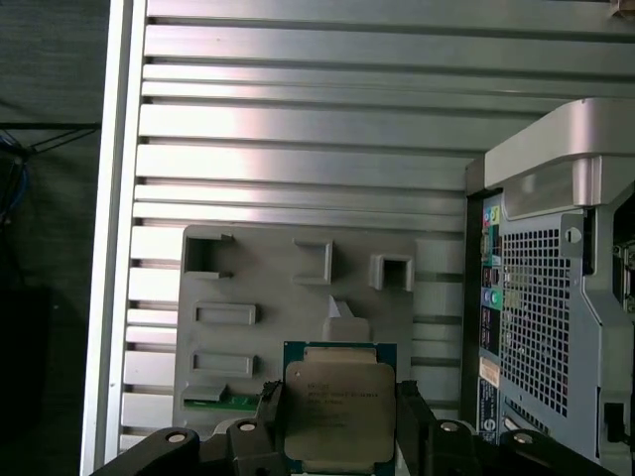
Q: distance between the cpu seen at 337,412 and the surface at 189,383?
Going straight from the cpu seen at 337,412 to the surface at 189,383 covers 25.4 cm.
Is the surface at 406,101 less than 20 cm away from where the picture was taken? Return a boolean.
False
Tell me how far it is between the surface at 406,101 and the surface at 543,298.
A straight line from the surface at 406,101 to the surface at 543,298 would be 22.0 cm long.
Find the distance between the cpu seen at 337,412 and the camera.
Relative to the camera, the cpu seen at 337,412 sits at a depth of 15.2 cm.
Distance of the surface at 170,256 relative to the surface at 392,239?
A straight line from the surface at 392,239 to the surface at 170,256 would be 21.2 cm long.
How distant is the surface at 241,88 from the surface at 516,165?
The surface at 241,88 lies at a distance from the surface at 516,165 of about 25.7 cm.
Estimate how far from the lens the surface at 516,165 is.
Seen from the camera, the surface at 516,165 lies at a depth of 26.4 cm.
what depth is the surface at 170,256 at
The surface at 170,256 appears at a camera distance of 37.7 cm.
